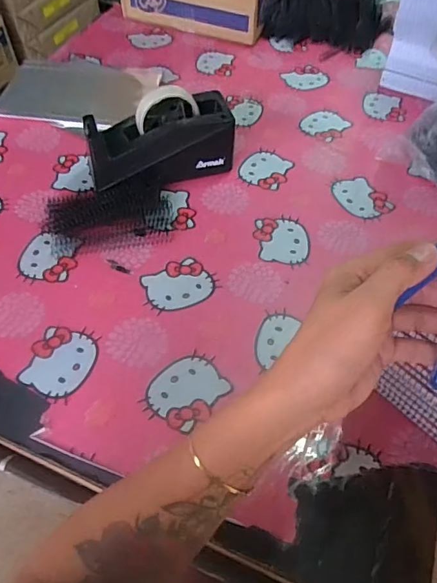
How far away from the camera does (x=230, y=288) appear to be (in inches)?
22.61

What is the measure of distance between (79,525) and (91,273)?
1.084ft

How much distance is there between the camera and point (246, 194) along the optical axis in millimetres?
676

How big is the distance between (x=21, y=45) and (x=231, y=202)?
212.3 cm

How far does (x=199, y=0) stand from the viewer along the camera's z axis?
0.908 metres

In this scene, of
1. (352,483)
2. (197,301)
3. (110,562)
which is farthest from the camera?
(197,301)

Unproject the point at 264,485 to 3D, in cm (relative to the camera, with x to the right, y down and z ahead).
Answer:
(4.3, 18.3, 43.7)

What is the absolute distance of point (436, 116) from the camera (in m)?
0.703

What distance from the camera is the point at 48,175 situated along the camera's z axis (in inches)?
27.15

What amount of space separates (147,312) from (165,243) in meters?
0.114

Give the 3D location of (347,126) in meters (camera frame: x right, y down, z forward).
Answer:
(0.216, -0.277, 0.778)

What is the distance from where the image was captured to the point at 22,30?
88.23 inches

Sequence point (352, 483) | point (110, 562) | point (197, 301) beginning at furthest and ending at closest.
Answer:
1. point (197, 301)
2. point (352, 483)
3. point (110, 562)

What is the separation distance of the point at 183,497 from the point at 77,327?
0.296 meters

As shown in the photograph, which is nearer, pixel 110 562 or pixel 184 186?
pixel 110 562

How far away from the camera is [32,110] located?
84.5 cm

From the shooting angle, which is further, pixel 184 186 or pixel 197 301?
pixel 184 186

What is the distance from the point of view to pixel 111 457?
0.452m

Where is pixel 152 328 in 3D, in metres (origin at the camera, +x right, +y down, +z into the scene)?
(-0.076, 0.043, 0.537)

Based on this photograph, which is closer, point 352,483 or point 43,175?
point 352,483

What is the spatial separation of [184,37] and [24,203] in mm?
521

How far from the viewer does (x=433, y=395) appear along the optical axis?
0.429 m

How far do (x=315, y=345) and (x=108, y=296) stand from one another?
360 millimetres
